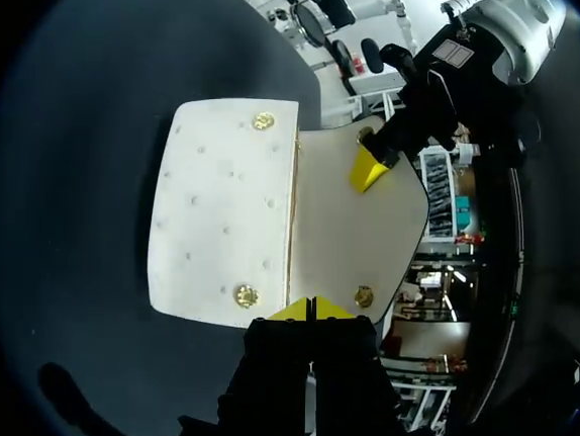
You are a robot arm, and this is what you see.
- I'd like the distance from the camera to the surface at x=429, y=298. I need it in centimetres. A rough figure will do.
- Approximately 350 cm.
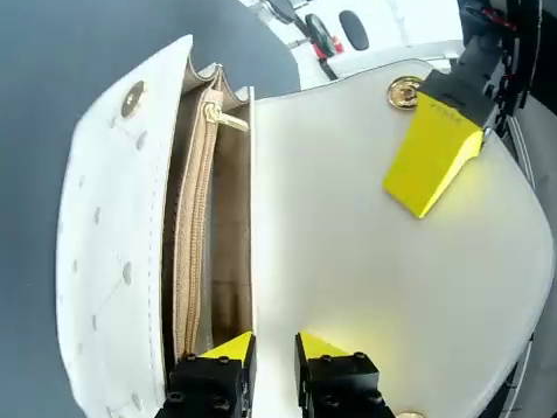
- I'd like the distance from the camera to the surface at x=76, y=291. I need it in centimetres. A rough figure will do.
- Approximately 8 cm.
